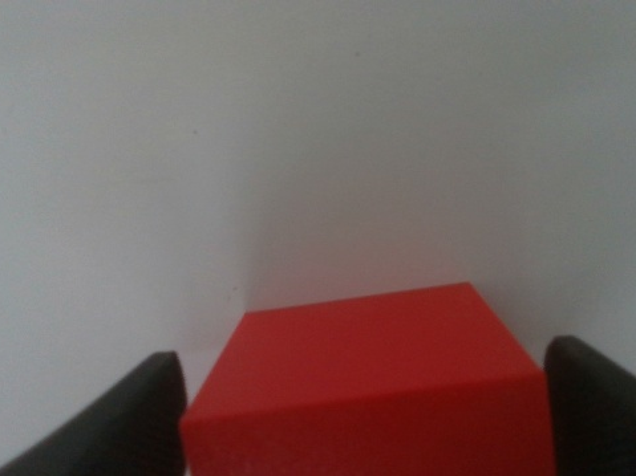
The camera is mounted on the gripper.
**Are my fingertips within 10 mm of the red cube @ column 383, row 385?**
No.

